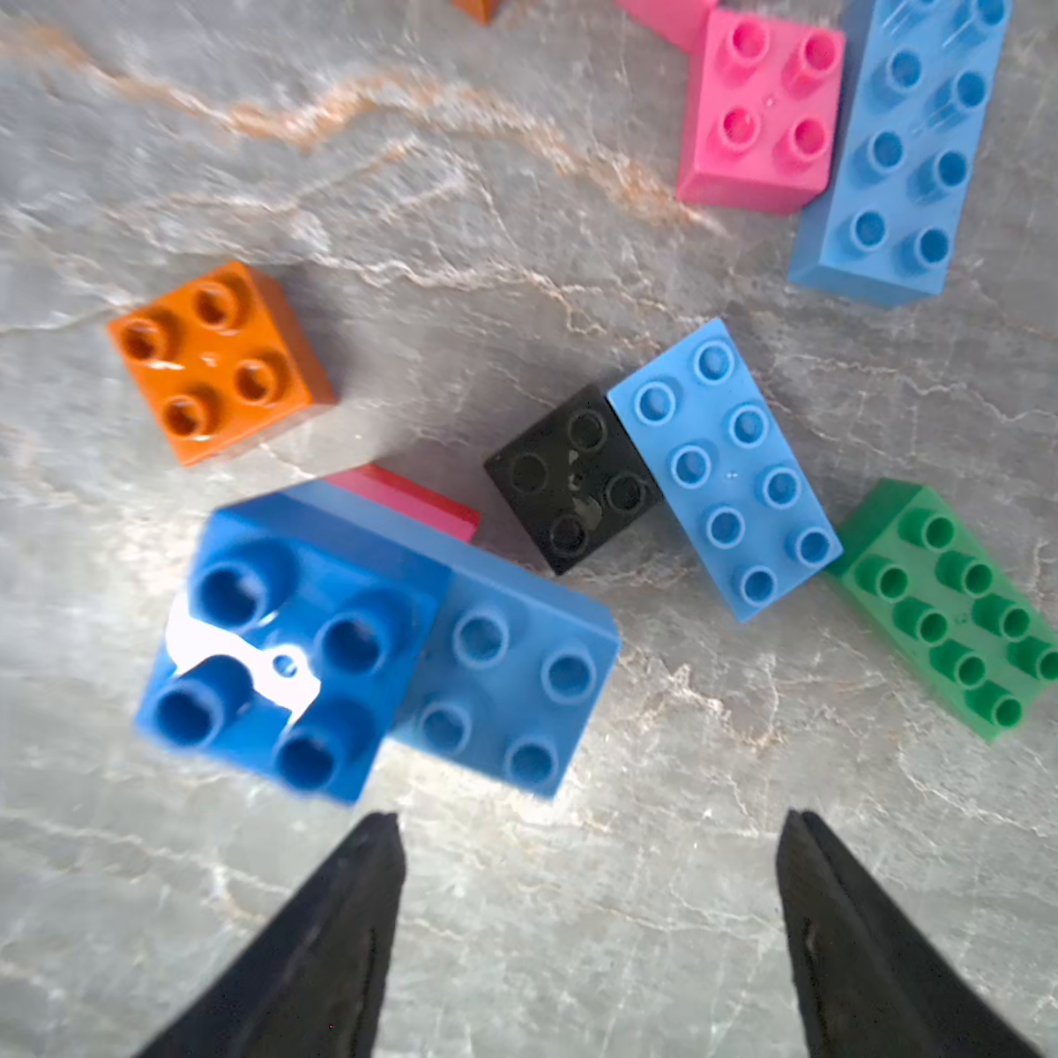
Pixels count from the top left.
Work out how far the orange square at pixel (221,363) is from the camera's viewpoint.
Roughly 0.129m
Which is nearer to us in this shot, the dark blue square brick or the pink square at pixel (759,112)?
The dark blue square brick
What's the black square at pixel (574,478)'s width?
Roughly 0.032m
